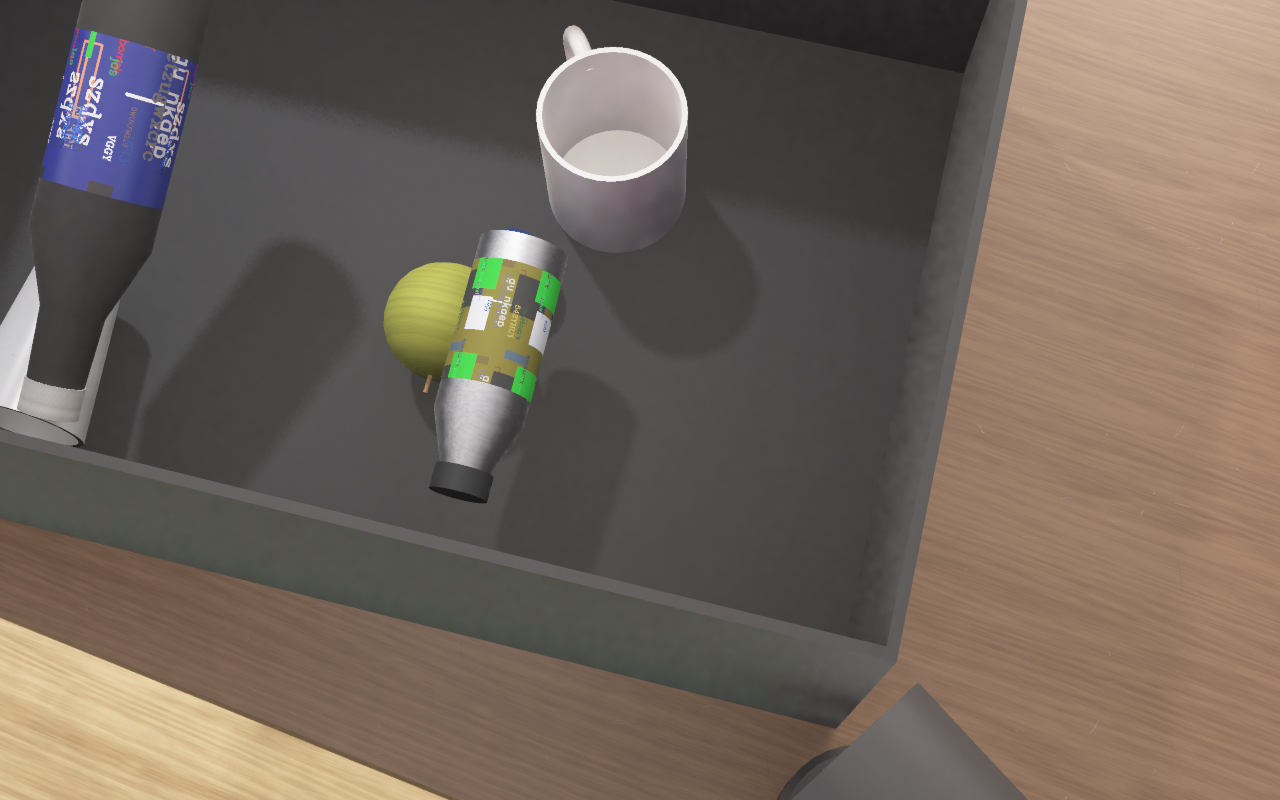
the bottle near [494, 359] z distance from camera	749 mm
estimated depth of the mug near [613, 136]	891 mm
lens-to-point [425, 251] distance	874 mm
point [892, 273] distance to camera	865 mm
